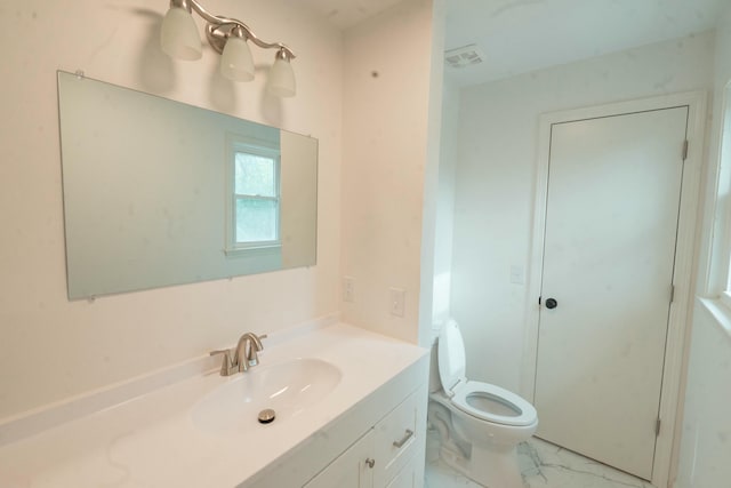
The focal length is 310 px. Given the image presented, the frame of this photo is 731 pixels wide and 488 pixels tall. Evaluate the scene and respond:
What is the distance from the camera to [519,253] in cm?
209

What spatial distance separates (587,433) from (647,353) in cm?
62

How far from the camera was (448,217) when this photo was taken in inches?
88.8

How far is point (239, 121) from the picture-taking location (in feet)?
3.83

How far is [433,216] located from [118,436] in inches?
50.3

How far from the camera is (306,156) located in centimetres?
143

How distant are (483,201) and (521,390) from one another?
131cm

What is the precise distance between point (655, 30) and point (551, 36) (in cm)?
48

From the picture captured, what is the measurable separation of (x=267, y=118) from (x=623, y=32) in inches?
71.2

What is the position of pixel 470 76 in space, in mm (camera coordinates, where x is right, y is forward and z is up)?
(693, 2074, 1114)

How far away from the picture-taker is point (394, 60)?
1.37 m

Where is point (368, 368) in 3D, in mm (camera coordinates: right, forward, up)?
(11, 1166, -464)

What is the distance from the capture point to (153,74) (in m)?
0.94

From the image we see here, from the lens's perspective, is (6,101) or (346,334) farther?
(346,334)

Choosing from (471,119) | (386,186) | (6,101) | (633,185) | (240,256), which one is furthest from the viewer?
(471,119)

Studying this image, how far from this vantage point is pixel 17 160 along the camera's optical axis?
0.74 m

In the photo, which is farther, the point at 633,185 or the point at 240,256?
the point at 633,185

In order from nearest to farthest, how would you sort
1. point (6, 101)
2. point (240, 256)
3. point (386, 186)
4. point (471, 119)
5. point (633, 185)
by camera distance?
point (6, 101), point (240, 256), point (386, 186), point (633, 185), point (471, 119)

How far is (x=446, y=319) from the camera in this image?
2139mm

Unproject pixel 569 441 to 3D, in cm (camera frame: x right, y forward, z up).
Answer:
(129, 199, -125)

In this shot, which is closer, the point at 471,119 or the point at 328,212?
the point at 328,212

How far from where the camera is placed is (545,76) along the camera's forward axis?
1.96 m

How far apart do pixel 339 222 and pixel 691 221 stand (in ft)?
5.87
